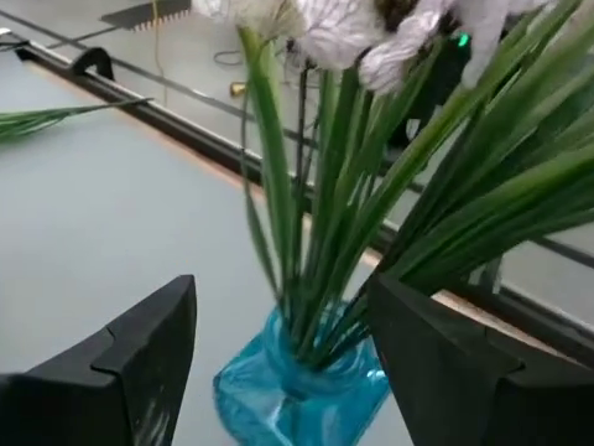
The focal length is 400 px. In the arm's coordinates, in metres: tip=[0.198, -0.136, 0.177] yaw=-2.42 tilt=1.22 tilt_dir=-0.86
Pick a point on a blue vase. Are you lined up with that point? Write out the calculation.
Blue vase: pixel (285, 404)
Spot straight below the gripper: below the image
Error right in the image ≈ 0.011 m
Error up in the image ≈ 0.014 m
Image right, in the arm's axes = (cos(yaw), sin(yaw)) = (cos(-2.42), sin(-2.42)) = (-0.751, -0.661)
Image up, in the arm's axes = (-sin(yaw), cos(yaw)) = (0.661, -0.751)
Move = error right × image right + error up × image up = 0.011 × (-0.751, -0.661) + 0.014 × (0.661, -0.751) = (0.001, -0.018) m
Goal = tip + move = (0.198, -0.136) + (0.001, -0.018) = (0.199, -0.154) m
Distance to move = √(0.001² + (-0.018)²) = 0.018 m
Lined up (within 0.02 m)? 0.018 < 0.02, so yes
